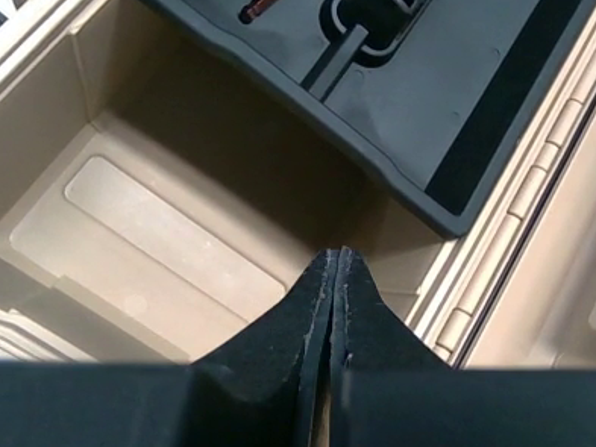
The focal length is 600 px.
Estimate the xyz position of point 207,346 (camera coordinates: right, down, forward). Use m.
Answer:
(-0.061, 0.084, 0.421)

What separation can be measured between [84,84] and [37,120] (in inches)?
1.34

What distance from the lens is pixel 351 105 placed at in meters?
0.332

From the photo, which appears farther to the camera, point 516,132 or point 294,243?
point 294,243

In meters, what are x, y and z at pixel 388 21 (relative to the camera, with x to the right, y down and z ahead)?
(0.048, -0.106, 0.304)

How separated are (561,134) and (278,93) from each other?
156mm

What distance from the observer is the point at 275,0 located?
32.4 centimetres

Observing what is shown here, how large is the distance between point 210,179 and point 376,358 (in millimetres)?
361

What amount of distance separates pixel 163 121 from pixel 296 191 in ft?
0.351

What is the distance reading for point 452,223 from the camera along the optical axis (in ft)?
0.958

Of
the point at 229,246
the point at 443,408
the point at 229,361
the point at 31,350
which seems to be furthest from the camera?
the point at 229,246

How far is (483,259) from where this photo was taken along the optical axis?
29.3cm

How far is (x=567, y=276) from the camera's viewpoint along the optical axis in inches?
11.23

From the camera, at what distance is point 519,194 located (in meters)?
0.301

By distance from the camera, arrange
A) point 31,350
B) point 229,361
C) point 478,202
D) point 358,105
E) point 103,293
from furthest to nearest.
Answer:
point 103,293
point 358,105
point 478,202
point 31,350
point 229,361

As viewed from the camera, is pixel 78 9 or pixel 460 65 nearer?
pixel 78 9

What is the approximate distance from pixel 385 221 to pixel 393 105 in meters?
0.081

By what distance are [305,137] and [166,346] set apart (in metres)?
0.179

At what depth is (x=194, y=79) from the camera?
0.432 m

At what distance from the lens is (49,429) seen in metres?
0.034

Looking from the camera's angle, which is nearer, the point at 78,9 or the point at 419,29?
the point at 78,9

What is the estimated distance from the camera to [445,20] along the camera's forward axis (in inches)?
13.95

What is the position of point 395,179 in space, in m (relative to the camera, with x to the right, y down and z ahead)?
(0.047, -0.021, 0.284)
